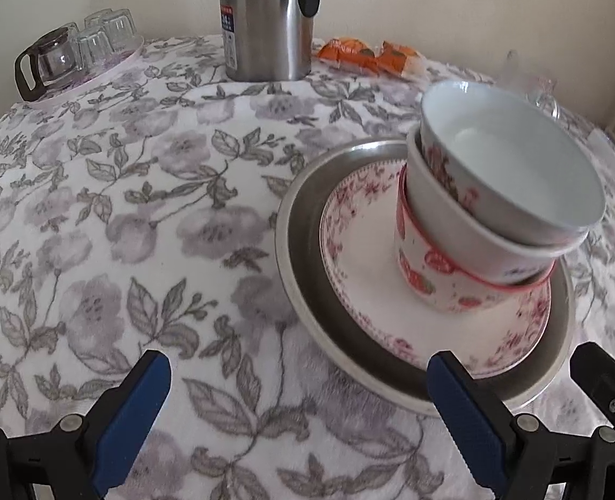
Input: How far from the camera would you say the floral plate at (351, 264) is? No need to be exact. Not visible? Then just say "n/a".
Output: About 0.22m from the camera.
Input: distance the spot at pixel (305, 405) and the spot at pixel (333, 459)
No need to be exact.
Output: 0.04m or so.
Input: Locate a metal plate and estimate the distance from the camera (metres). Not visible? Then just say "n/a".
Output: (293, 237), 0.20m
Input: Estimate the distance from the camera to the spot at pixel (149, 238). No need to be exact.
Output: Close to 0.26m.
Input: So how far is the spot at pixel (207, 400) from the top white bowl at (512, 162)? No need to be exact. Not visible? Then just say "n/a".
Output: They're about 0.24m apart.
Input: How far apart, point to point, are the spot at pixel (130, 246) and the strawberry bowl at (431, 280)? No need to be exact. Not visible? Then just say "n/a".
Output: It's about 0.24m.
